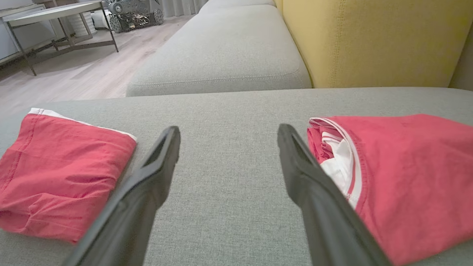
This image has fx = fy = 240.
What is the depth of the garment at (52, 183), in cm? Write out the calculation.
Real size: about 14.8 cm
Edge pixels: (27, 234), (83, 122)
Size in pixels = sqrt((83 - 27)^2 + (234 - 122)^2) = 125 px
Distance = focal length * real size / size in pixels = 240 * 14.8 / 125 = 28.4 cm
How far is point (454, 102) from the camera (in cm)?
41.3
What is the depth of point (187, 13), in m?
3.74
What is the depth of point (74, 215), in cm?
24.3
